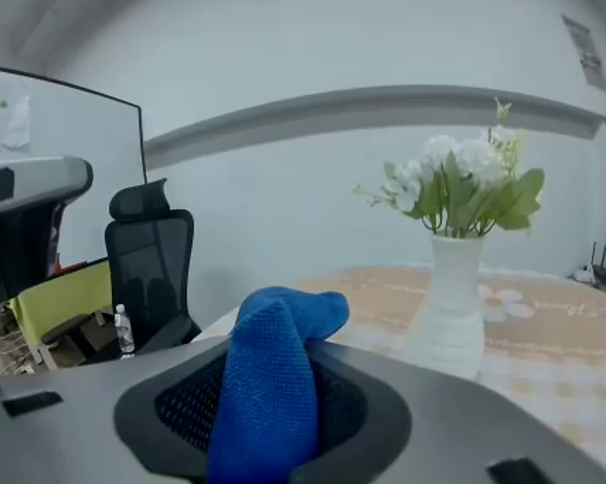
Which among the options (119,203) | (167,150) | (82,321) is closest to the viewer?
(82,321)

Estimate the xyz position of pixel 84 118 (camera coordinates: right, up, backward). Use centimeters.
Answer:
(-101.7, 59.6, -60.2)

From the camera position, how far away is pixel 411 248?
1114mm

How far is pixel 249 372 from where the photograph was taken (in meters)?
0.083

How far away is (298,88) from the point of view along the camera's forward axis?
2.880 ft

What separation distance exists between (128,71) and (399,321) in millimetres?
1985

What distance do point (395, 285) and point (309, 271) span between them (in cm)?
69.6

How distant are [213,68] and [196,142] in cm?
45.0

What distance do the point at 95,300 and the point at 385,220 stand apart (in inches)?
75.08

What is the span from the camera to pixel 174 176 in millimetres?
1199

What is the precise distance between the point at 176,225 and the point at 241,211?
1.541 ft

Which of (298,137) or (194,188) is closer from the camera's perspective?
(298,137)

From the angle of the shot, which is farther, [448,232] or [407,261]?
[407,261]

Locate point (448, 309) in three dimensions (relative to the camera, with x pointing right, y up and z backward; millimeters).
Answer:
(155, -71, -205)

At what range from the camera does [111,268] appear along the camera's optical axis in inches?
29.65

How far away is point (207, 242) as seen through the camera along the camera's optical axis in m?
1.261

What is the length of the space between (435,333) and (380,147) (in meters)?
1.036

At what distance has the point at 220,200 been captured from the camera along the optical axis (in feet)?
3.914

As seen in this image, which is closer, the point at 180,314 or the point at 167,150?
the point at 180,314

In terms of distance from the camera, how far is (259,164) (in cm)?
112.4

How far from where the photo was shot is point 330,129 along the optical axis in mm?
1042

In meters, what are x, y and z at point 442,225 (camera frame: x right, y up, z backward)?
(0.144, 0.016, -0.205)

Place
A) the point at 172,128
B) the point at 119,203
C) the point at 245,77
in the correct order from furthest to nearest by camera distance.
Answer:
the point at 172,128 > the point at 245,77 > the point at 119,203
